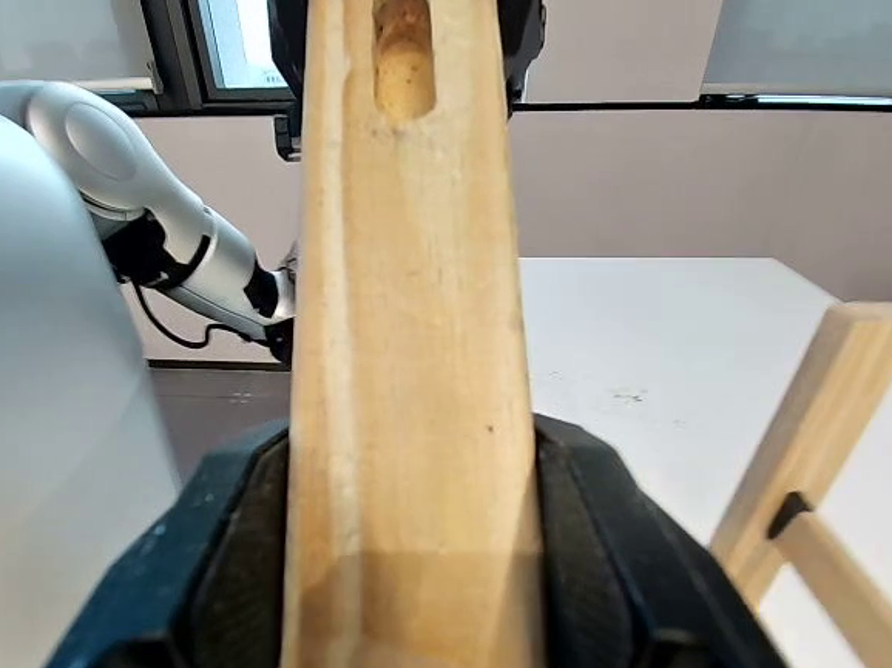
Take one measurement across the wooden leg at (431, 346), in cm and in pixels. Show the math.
True span ≈ 4.1 cm
Edges: (295, 346), (523, 346)
Span in the image = 523 - 295 = 228 px
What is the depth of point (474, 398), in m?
0.079
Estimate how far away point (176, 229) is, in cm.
33.8
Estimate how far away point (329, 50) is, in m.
0.098
